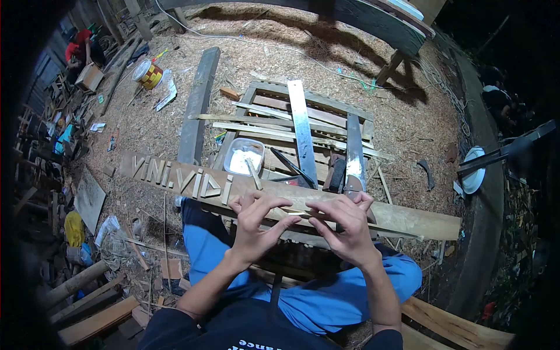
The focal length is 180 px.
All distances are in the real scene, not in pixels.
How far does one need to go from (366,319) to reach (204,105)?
1.13 metres

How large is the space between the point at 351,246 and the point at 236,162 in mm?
350

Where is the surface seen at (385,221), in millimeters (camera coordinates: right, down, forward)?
(249, 105, 396)

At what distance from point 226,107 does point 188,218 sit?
644mm

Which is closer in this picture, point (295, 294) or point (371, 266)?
point (371, 266)

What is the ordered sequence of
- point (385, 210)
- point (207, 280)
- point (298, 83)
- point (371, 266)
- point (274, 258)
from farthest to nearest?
point (274, 258), point (298, 83), point (385, 210), point (207, 280), point (371, 266)

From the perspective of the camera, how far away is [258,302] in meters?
0.39

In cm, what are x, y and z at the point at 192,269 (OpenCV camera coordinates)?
(-28.9, 27.3, 44.5)

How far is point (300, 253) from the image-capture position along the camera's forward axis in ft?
2.58

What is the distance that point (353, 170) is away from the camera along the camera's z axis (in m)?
0.41

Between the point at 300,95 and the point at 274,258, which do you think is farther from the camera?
the point at 274,258

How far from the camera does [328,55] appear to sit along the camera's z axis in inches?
38.18

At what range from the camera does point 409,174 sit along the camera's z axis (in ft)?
2.92

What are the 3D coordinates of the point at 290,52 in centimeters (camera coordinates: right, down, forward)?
(2.2, -85.6, 98.2)

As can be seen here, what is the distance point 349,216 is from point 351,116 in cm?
33.2

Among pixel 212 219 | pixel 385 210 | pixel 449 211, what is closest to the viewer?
pixel 385 210

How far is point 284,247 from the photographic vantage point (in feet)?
2.53

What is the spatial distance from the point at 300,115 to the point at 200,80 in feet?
2.62

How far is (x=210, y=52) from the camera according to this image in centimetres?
88.7

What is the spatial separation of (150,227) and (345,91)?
1.38 m

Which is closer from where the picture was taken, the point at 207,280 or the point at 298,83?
the point at 207,280

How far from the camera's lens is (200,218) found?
496mm

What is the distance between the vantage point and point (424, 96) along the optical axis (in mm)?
1046
